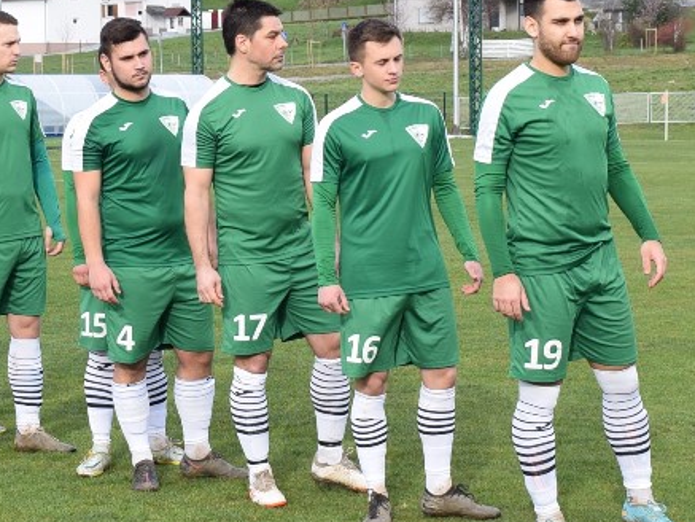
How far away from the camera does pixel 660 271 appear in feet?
22.7

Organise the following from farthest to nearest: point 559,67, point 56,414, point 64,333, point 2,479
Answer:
point 64,333 → point 56,414 → point 2,479 → point 559,67

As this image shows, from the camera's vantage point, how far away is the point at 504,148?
676 centimetres

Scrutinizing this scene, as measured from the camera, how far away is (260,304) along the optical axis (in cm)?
775

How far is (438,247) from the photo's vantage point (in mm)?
7484

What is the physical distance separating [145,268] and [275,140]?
103 centimetres

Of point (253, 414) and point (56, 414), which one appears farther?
point (56, 414)

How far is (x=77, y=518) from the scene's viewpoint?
24.8 feet

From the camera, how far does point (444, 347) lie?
728 centimetres

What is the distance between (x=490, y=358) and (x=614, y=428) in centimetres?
460

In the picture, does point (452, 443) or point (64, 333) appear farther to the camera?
point (64, 333)

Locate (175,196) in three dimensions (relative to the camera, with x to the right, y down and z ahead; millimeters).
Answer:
(-909, -342, 8164)

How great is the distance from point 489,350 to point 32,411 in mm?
4035

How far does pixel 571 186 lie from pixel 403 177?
3.02ft

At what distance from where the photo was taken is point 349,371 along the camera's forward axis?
7370 mm

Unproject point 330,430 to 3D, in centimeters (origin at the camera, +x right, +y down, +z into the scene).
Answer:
(-9, 90, 821)

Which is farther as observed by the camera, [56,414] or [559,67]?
[56,414]

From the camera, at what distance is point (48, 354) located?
484 inches

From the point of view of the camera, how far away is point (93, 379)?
28.4ft

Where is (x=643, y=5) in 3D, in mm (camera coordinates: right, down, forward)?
(15132, -13046, 77723)

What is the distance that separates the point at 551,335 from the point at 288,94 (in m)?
2.07

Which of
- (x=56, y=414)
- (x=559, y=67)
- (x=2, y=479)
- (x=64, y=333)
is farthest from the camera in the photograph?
(x=64, y=333)

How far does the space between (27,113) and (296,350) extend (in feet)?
12.7
